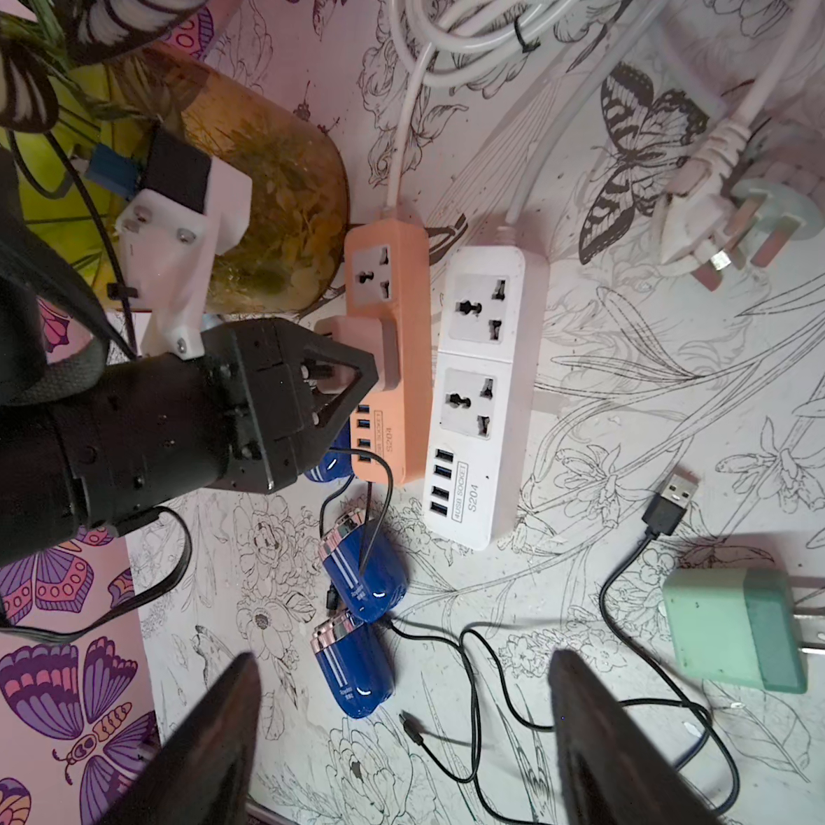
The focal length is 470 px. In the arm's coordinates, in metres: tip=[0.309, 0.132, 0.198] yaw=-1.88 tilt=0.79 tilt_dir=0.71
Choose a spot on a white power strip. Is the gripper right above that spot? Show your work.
White power strip: at (496, 287)
Spot straight below the gripper: (648, 497)
Gap right in the picture: about -0.072 m
Gap up in the picture: about 0.100 m
Picture right, in the arm's axes = (cos(yaw), sin(yaw)) = (cos(-1.88), sin(-1.88)) = (-0.304, -0.953)
Picture up, in the arm's axes = (-sin(yaw), cos(yaw)) = (0.953, -0.304)
Move = gap right * picture right + gap up * picture up = -0.072 * (-0.304, -0.953) + 0.100 * (0.953, -0.304) = (0.117, 0.038) m
Target = tip + move = (0.309, 0.132) + (0.117, 0.038) = (0.426, 0.170) m
Distance to move = sqrt(0.117^2 + 0.038^2) = 0.123 m
Lined up (within 0.02 m)? 0.123 >= 0.02, so no
